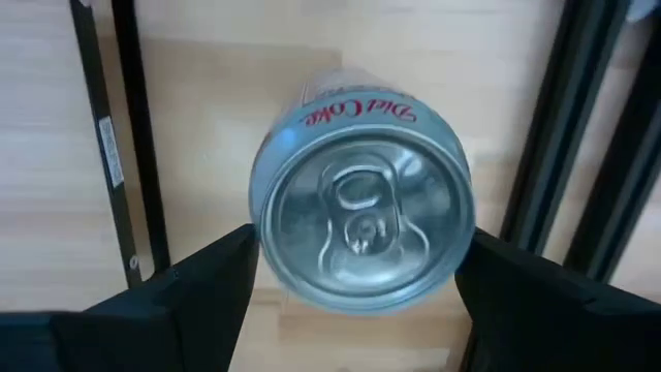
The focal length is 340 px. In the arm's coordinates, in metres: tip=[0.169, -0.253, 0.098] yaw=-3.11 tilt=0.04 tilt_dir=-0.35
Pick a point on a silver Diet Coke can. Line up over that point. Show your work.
Silver Diet Coke can: pixel (360, 216)
Where the gripper would land: (360, 241)
Error right in the picture ~ 0.000 m
Error up in the picture ~ 0.016 m
Picture right, in the arm's axes = (cos(yaw), sin(yaw)) = (cos(-3.11), sin(-3.11)) = (-1.000, -0.032)
Picture up, in the arm's axes = (-sin(yaw), cos(yaw)) = (0.032, -1.000)
Move = error right * picture right + error up * picture up = 0.000 * (-1.000, -0.032) + 0.016 * (0.032, -1.000) = (0.001, -0.016) m
Target = tip + move = (0.169, -0.253) + (0.001, -0.016) = (0.170, -0.269) m
Length of the move = sqrt(0.001**2 + (-0.016)**2) = 0.016 m
Lined up to begin with (within 0.02 m)? 0.016 < 0.02, so yes
